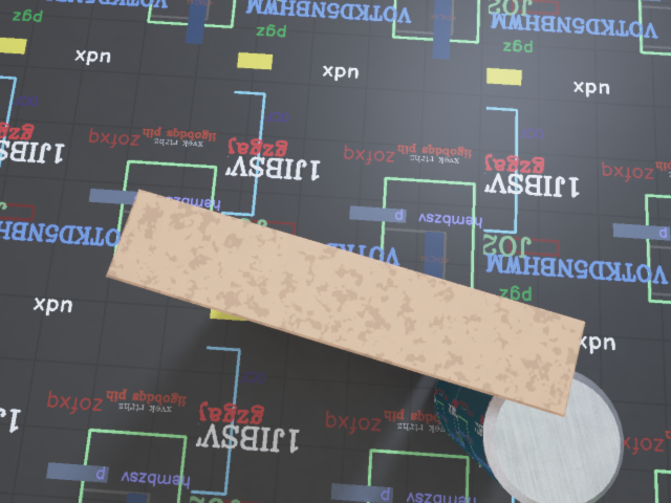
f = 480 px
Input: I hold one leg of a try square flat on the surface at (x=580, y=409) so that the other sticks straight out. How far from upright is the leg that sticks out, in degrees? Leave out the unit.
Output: 0
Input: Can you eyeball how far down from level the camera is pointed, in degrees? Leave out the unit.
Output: 81
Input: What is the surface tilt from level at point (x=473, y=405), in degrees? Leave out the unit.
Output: 90
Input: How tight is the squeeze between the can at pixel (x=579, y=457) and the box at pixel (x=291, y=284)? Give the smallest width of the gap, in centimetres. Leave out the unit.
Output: 1.0
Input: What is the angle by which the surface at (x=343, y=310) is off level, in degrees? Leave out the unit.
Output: 0
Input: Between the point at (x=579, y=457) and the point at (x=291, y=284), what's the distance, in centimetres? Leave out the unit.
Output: 16.8
